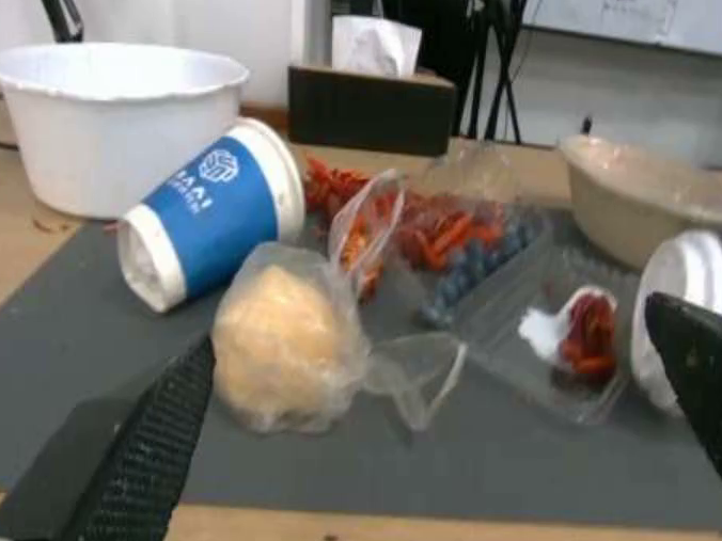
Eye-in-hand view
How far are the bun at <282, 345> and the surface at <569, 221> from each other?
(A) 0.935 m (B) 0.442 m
B
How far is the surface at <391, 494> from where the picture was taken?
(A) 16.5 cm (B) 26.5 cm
B
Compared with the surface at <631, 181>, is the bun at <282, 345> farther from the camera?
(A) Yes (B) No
B
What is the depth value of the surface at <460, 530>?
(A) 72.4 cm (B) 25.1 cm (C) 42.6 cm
B
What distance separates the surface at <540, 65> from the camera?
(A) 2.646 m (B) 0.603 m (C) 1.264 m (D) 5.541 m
A
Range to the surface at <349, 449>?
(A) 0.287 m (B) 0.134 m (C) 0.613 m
A
